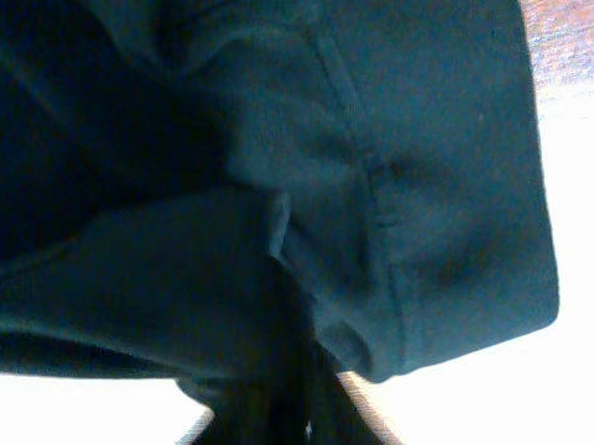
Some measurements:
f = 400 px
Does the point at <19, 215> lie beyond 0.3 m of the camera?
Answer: no
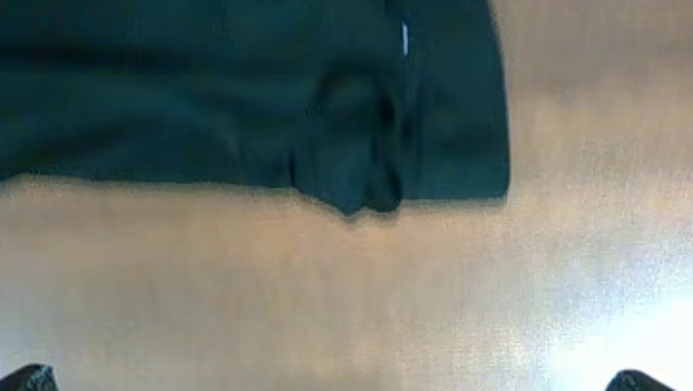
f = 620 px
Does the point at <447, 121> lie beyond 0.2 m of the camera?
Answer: yes
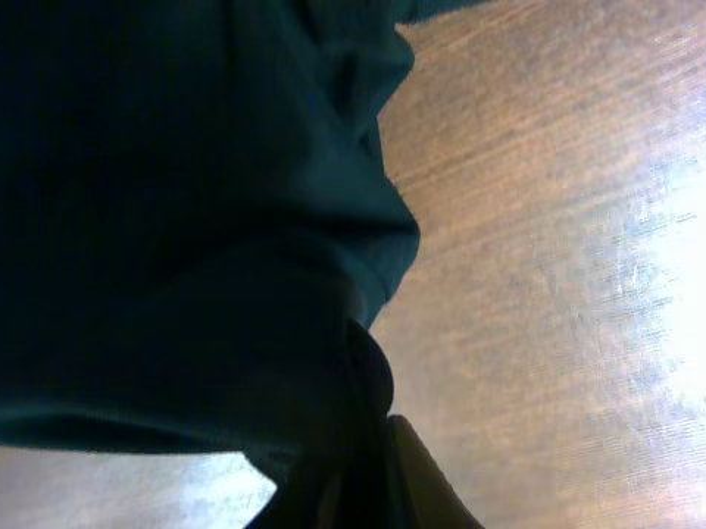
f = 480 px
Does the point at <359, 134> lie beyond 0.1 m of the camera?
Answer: yes
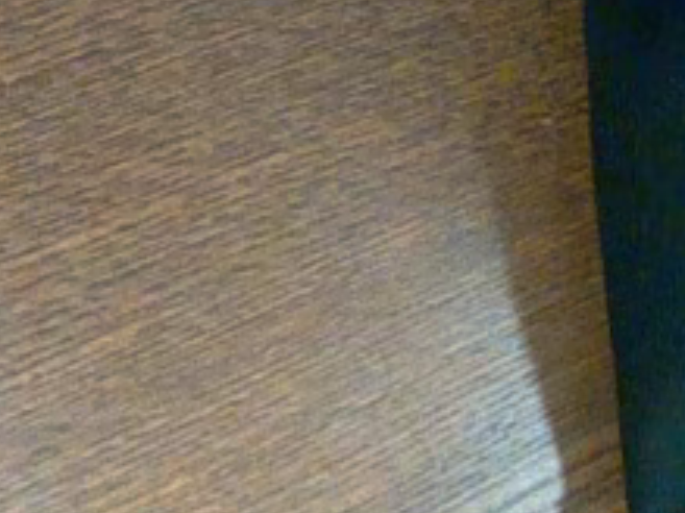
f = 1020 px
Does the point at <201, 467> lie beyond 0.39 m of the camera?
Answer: no
